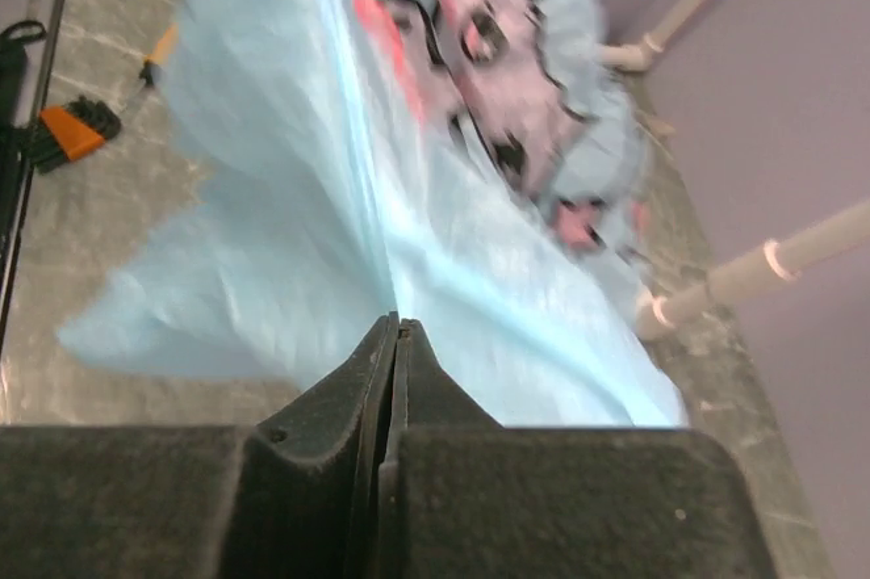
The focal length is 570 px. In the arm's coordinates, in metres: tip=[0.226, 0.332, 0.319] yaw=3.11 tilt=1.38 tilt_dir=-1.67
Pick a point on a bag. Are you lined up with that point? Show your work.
Bag: at (288, 210)
Spot straight below the gripper: (264, 484)
Error right in the picture ~ -0.030 m (measured in the arm's xy plane; from this camera angle, the point appears right of the landing spot)
Error up in the picture ~ 0.045 m
Picture right, in the arm's axes = (cos(yaw), sin(yaw)) = (cos(3.11), sin(3.11)) = (-1.000, 0.032)
Picture up, in the arm's axes = (-sin(yaw), cos(yaw)) = (-0.032, -1.000)
Move = error right * picture right + error up * picture up = -0.030 * (-1.000, 0.032) + 0.045 * (-0.032, -1.000) = (0.029, -0.046) m
New position = tip + move = (0.226, 0.332) + (0.029, -0.046) = (0.255, 0.286) m
Distance to move = sqrt(0.029**2 + (-0.046)**2) = 0.054 m
Lined up (within 0.02 m)? 0.054 >= 0.02, so no
